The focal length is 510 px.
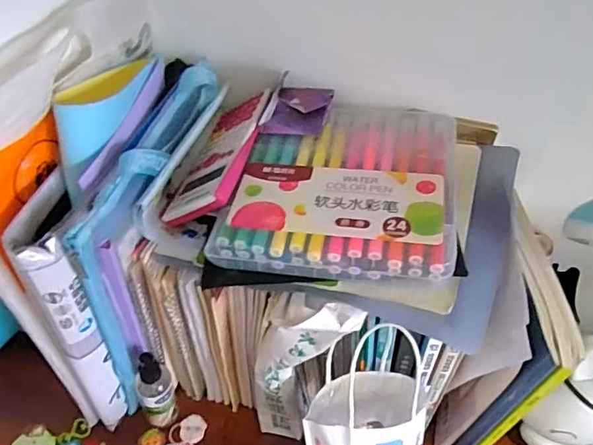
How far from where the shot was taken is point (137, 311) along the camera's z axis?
1.599 feet

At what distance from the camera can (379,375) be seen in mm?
495

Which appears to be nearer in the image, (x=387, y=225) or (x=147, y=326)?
(x=387, y=225)

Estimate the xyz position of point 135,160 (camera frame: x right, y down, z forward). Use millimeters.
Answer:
(-125, -48, 399)

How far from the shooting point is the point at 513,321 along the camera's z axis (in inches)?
15.82

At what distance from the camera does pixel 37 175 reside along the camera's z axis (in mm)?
408

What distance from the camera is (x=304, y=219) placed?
15.65 inches

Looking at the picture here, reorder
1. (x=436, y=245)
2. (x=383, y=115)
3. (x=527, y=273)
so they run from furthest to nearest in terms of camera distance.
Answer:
(x=383, y=115) > (x=527, y=273) > (x=436, y=245)

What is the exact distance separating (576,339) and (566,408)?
0.16 metres

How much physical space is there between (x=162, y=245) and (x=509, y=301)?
11.57 inches

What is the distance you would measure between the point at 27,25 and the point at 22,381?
20.22 inches

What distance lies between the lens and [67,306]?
406 millimetres

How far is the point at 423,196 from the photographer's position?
400mm

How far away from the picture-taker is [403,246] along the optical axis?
1.231 feet

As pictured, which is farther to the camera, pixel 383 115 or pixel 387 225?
pixel 383 115

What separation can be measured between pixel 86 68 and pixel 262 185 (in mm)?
171

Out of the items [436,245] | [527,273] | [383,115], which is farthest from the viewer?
[383,115]

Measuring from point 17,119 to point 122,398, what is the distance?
0.34 metres

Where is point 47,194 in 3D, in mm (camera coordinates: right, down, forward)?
(-193, -22, 398)

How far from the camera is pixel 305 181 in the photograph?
0.42 meters

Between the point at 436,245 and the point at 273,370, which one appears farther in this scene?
the point at 273,370

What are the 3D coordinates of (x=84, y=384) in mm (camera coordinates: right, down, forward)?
(-209, 160, 507)

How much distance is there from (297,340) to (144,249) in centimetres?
15.7
